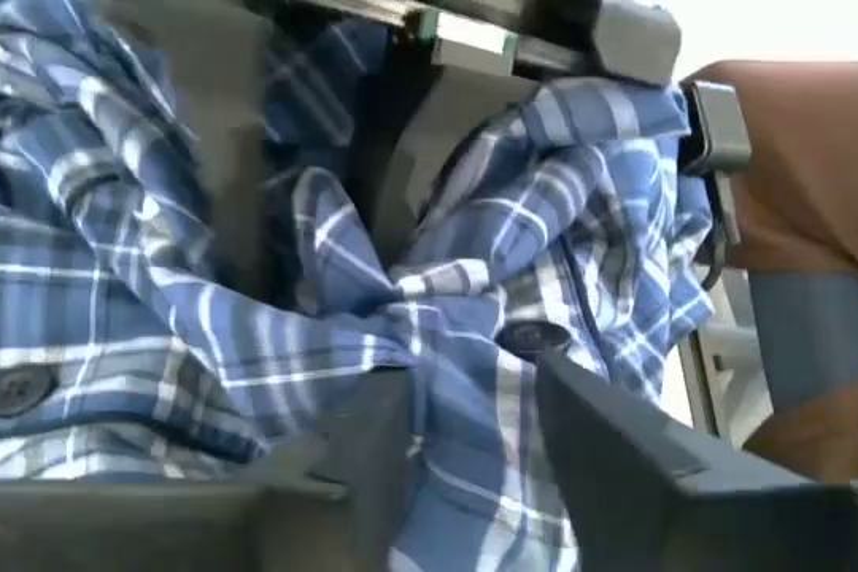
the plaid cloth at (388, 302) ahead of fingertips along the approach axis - 0.3 in.
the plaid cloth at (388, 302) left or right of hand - Left.
